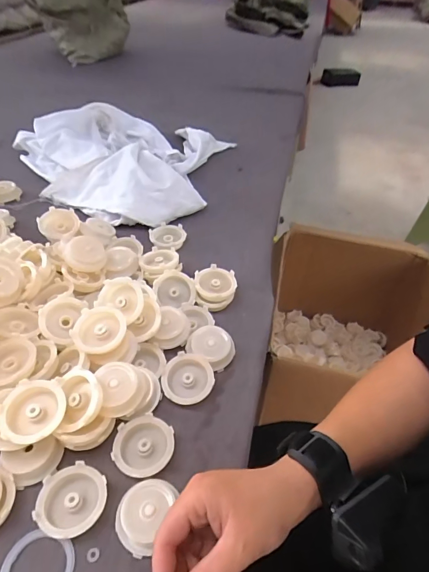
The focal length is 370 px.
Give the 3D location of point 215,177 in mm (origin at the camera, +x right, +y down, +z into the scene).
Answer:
(2, -213, 724)

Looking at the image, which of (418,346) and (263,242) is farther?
(263,242)

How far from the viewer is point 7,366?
0.362m

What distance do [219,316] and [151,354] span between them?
0.102m

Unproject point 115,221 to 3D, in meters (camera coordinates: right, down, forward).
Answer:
(-0.157, -0.102, 0.582)

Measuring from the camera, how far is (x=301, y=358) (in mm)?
1151

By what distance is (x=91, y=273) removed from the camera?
18.87 inches

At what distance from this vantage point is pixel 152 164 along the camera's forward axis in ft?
1.987

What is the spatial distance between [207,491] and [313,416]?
54.0cm

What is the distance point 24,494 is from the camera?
316 millimetres

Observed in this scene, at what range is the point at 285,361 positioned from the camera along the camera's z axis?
0.769 metres

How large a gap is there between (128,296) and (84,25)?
138.5 cm

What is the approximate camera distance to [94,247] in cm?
47.4

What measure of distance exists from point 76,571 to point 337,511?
20.2 centimetres

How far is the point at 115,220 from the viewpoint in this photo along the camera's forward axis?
1.907ft

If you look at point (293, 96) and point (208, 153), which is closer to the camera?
point (208, 153)

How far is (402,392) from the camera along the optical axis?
1.064 ft

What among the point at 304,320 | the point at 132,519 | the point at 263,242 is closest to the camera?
the point at 132,519

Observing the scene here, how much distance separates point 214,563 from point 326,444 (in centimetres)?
11.6

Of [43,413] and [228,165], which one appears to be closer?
[43,413]

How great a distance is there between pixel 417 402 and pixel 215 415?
0.610ft

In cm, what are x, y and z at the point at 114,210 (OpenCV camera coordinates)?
(-15.7, -11.9, 57.7)

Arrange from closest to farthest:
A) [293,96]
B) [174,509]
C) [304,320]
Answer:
1. [174,509]
2. [293,96]
3. [304,320]
